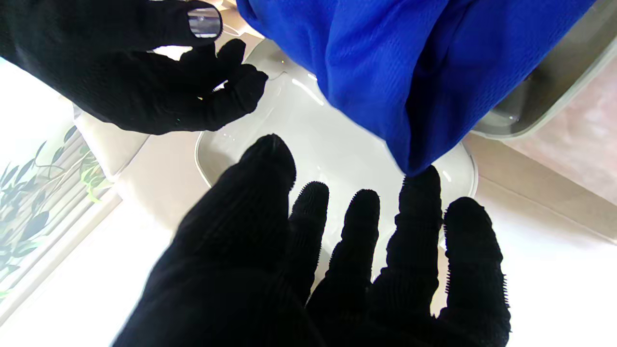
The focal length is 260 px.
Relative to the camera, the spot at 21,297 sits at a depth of 400 millimeters.
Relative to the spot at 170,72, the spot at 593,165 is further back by 34 millimeters.
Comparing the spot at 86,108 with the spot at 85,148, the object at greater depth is the spot at 85,148.
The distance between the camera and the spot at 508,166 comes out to 299 millimeters.
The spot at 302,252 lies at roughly 121 millimeters from the camera.
